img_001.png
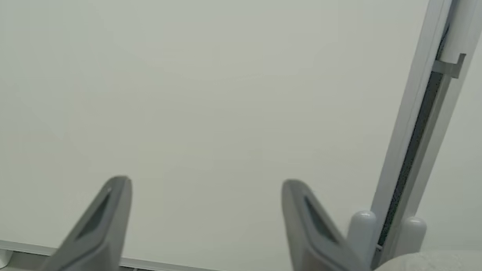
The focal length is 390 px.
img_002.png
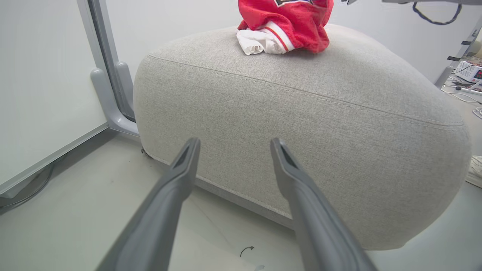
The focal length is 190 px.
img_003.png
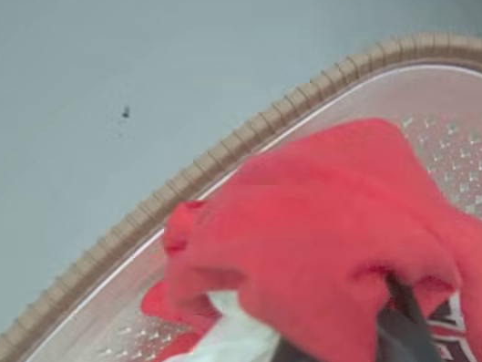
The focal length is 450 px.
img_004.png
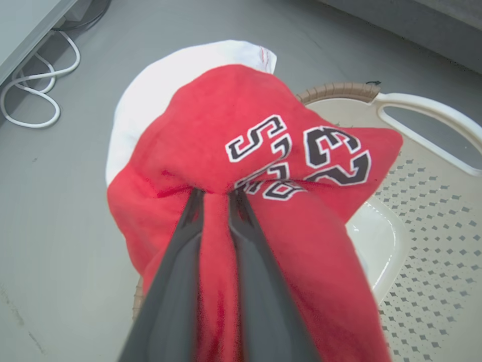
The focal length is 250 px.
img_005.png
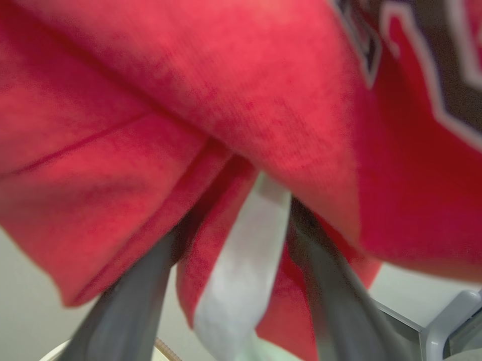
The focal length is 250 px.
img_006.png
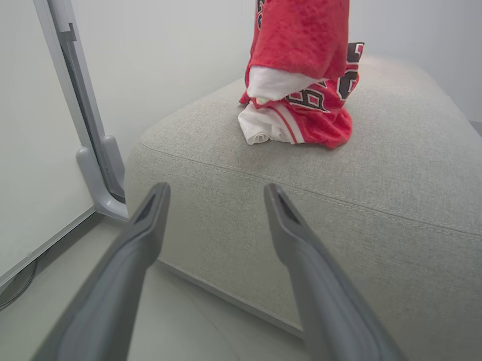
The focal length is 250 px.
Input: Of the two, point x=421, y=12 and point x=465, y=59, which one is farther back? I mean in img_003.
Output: point x=421, y=12
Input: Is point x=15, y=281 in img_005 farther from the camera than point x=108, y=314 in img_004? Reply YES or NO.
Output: YES
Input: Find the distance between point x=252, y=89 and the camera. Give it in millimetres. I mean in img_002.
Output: 257
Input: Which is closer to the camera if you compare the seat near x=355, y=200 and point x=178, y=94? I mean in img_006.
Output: seat near x=355, y=200
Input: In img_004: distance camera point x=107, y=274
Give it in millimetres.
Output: 353
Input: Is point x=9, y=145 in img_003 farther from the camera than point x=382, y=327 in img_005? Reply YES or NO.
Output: YES
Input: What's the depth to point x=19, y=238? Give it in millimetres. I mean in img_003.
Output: 369
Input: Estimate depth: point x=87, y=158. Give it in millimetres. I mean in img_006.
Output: 579
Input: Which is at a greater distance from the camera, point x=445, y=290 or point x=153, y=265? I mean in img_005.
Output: point x=445, y=290
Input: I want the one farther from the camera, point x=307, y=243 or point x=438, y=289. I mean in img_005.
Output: point x=438, y=289
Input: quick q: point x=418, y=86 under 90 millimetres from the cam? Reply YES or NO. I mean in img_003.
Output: NO
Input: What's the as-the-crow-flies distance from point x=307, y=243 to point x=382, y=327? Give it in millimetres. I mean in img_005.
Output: 28
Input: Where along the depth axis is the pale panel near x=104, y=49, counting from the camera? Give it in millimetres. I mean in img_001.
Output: 569
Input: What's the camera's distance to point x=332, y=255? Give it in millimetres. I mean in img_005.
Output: 73
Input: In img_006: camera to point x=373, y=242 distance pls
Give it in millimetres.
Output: 257
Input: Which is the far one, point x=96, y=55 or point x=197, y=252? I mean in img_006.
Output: point x=96, y=55
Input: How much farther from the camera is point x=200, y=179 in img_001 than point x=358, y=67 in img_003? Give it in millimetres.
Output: 448
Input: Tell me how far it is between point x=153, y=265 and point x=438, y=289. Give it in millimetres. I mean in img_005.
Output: 719
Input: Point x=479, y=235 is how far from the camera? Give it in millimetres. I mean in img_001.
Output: 653
